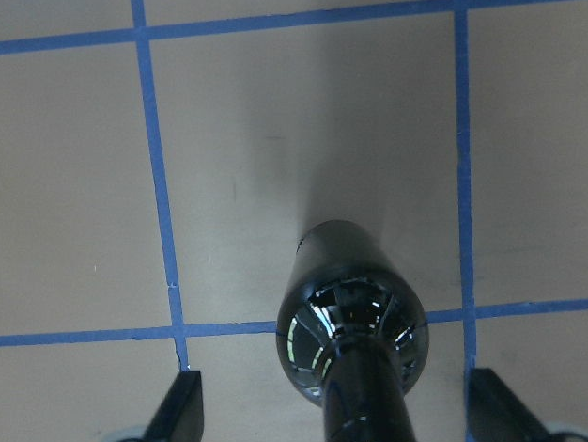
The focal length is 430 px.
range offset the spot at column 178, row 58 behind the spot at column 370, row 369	174 millimeters
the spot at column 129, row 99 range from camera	339 millimeters
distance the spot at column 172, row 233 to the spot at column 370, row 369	238 millimeters
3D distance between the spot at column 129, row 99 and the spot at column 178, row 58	50 millimeters
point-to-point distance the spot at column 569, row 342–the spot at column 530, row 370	40 millimeters
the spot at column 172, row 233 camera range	356 millimeters
